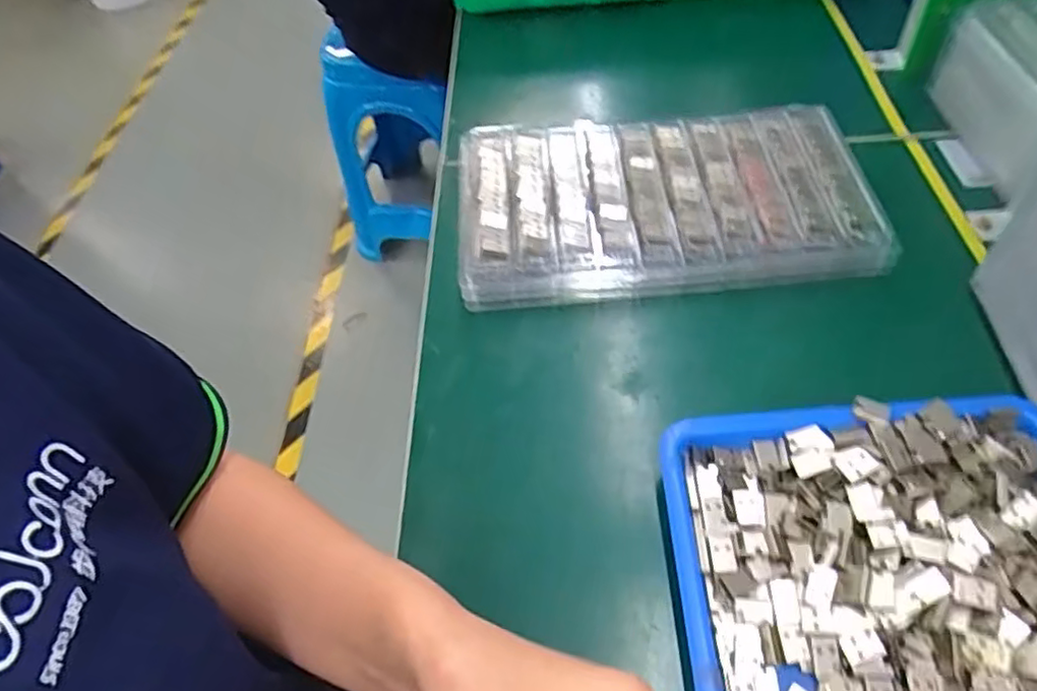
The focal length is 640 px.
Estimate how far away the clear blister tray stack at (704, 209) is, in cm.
48.0
